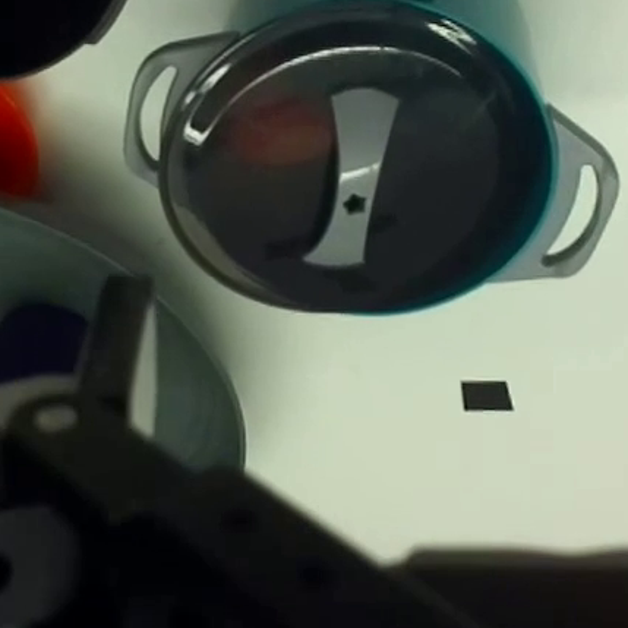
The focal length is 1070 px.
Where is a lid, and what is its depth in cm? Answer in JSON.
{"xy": [359, 139], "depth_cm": 30.6}
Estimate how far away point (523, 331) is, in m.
0.459
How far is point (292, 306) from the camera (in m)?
0.351
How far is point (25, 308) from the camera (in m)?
0.457
